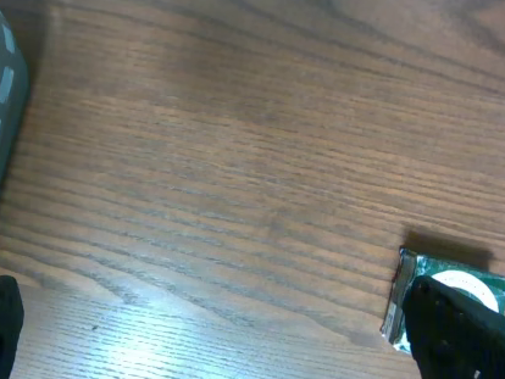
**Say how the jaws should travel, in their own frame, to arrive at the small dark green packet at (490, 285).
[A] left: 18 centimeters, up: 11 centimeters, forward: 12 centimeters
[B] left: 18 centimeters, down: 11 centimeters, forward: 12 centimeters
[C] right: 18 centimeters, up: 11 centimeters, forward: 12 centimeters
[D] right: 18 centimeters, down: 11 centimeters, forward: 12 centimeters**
D

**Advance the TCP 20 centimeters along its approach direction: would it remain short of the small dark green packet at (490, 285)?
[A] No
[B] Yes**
A

